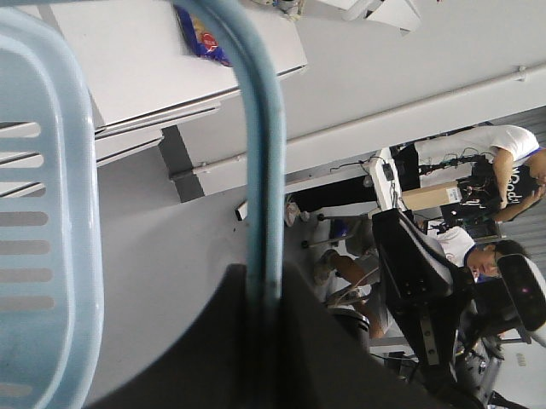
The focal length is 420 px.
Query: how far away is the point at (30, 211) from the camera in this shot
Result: 24.6 centimeters
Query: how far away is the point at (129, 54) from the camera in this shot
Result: 52.0 centimeters
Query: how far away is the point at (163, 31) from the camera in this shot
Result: 59.6 centimeters
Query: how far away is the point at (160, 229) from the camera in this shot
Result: 154.8 centimeters
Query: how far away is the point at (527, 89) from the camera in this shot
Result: 116.1 centimeters
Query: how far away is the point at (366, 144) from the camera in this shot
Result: 135.6 centimeters
